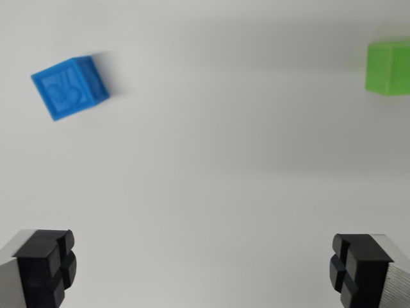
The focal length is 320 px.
<question>Please work out how wide the blue cube located at (x=69, y=86) is.</question>
<answer>7.1 cm</answer>
